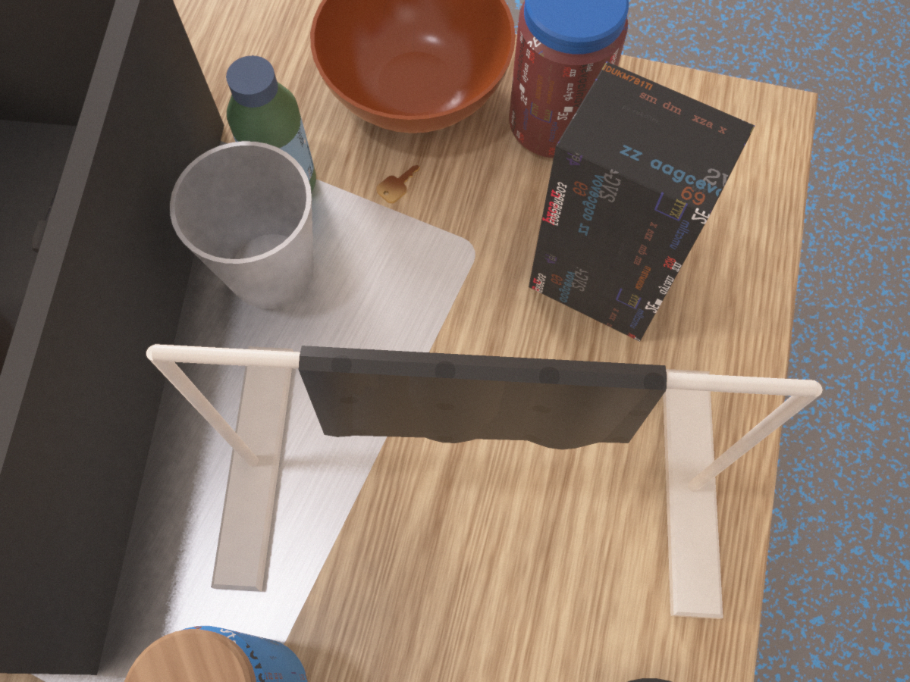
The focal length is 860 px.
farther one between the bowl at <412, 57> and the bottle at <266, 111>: bowl
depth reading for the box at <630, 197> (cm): 45.9
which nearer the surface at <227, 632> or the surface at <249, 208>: surface at <227, 632>
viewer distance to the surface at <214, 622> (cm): 53.1
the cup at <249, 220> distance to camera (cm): 60.8
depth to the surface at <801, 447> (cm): 122.7
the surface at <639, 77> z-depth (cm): 46.9
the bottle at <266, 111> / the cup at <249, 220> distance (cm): 8.9
